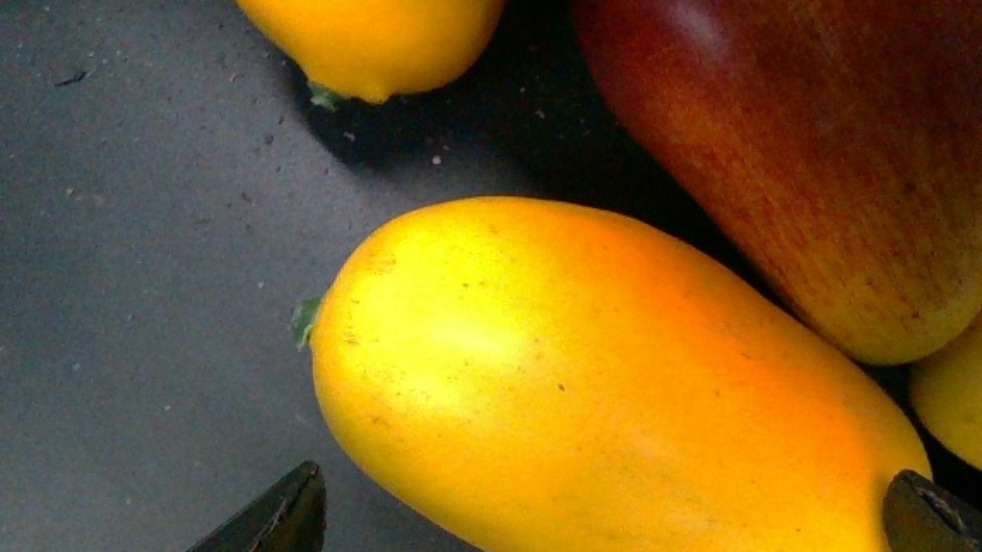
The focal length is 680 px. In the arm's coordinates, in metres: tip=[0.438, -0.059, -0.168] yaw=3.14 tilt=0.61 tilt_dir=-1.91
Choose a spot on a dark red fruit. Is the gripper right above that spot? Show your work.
Dark red fruit: at (823, 113)
Going straight down, the gripper lands at: (601, 494)
Offset right in the image ≈ 0.027 m
Offset up in the image ≈ 0.055 m
Image right, in the arm's axes = (cos(yaw), sin(yaw)) = (cos(3.14), sin(3.14)) = (-1.000, 0.002)
Image up, in the arm's axes = (-sin(yaw), cos(yaw)) = (-0.002, -1.000)
Move = offset right * image right + offset up * image up = 0.027 * (-1.000, 0.002) + 0.055 * (-0.002, -1.000) = (-0.027, -0.055) m
Goal = tip + move = (0.438, -0.059) + (-0.027, -0.055) = (0.411, -0.114) m
Distance to move = sqrt((-0.027)^2 + (-0.055)^2) = 0.061 m
Lined up (within 0.02 m)? 0.061 >= 0.02, so no
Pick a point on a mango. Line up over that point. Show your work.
Mango: at (599, 417)
Going straight down, the gripper lands at: (601, 494)
Offset right in the image ≈ -0.003 m
Offset up in the image ≈ 0.012 m
Image right, in the arm's axes = (cos(yaw), sin(yaw)) = (cos(3.14), sin(3.14)) = (-1.000, 0.002)
Image up, in the arm's axes = (-sin(yaw), cos(yaw)) = (-0.002, -1.000)
Move = offset right * image right + offset up * image up = -0.003 * (-1.000, 0.002) + 0.012 * (-0.002, -1.000) = (0.003, -0.012) m
Goal = tip + move = (0.438, -0.059) + (0.003, -0.012) = (0.441, -0.071) m
Distance to move = sqrt(0.003^2 + (-0.012)^2) = 0.012 m
Lined up already (within 0.02 m)? 0.012 < 0.02, so yes
